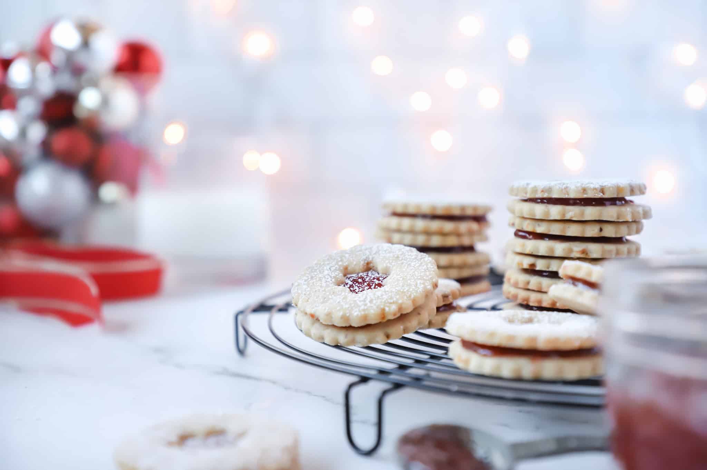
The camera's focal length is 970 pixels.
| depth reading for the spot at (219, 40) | 858mm |
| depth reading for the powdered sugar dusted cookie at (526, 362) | 398mm |
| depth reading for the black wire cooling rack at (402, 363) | 424mm |
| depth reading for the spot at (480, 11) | 838mm |
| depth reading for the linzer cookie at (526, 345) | 397mm |
